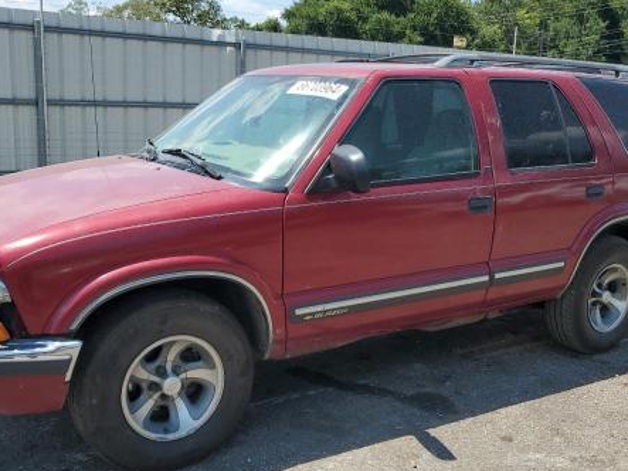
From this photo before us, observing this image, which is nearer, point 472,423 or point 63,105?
point 472,423

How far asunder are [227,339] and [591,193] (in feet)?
9.09

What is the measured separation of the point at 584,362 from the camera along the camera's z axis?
16.8ft

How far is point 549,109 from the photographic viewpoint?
4794mm

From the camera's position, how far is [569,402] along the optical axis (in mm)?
4437

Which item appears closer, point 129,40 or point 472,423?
point 472,423

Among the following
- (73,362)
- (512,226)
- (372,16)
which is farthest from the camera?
(372,16)

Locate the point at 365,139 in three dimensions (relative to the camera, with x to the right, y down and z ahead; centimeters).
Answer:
(27, -51, 392)

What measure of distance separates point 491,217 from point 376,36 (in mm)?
54098

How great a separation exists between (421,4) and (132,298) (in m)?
58.6

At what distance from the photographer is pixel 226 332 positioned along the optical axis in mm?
3479

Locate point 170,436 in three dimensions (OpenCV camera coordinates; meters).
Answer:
(-0.68, 0.95, 3.42)

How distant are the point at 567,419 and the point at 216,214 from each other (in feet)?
7.78

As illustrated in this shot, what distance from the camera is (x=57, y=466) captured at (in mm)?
3460

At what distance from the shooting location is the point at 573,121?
4922 millimetres

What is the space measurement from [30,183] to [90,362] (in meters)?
1.15

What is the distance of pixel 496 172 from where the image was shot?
4386 mm

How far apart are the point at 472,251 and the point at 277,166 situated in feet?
4.42

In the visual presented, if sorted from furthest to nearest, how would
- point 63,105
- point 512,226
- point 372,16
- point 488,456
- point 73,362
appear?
1. point 372,16
2. point 63,105
3. point 512,226
4. point 488,456
5. point 73,362

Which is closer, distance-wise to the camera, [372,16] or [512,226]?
[512,226]

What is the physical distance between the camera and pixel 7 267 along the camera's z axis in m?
2.95

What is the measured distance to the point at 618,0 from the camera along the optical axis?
7592 cm

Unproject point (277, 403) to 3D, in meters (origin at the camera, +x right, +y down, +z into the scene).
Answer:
(-0.22, 0.98, 4.24)
